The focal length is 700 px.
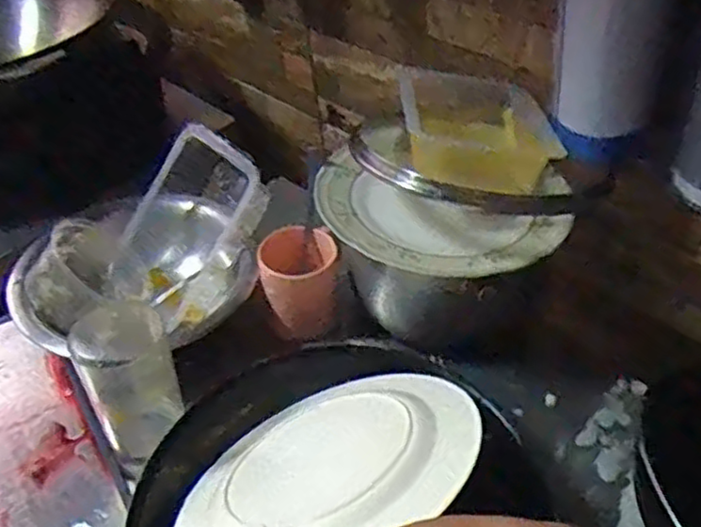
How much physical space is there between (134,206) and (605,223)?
1.630 feet

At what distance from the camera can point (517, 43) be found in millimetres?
712

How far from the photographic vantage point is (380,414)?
527mm

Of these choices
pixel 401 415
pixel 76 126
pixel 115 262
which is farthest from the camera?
pixel 76 126

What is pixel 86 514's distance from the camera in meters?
0.557

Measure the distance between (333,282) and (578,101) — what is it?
0.285 m

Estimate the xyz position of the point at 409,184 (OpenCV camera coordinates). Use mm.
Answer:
(52, -69, 612)

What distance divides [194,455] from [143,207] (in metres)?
0.304

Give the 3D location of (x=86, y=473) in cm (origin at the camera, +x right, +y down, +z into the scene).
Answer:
(-22.3, 17.7, 58.6)

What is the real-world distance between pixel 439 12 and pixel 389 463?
0.505m

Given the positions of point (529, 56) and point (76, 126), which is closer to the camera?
point (529, 56)

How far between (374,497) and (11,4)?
95.1cm

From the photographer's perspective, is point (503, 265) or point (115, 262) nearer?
point (503, 265)

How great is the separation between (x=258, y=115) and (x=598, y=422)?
71.8cm

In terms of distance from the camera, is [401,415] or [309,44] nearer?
[401,415]

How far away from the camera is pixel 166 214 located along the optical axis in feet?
2.539

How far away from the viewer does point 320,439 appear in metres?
0.536

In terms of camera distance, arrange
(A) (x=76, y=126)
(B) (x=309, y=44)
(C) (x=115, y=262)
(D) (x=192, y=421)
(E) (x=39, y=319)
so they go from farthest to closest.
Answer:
(A) (x=76, y=126)
(B) (x=309, y=44)
(C) (x=115, y=262)
(E) (x=39, y=319)
(D) (x=192, y=421)

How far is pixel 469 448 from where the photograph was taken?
47.0cm

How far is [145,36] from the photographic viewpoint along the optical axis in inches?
44.22

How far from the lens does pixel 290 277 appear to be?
68.1 cm

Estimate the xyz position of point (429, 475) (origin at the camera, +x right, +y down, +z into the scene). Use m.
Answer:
(0.052, 0.140, 0.456)

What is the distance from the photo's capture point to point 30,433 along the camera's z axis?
0.623 metres
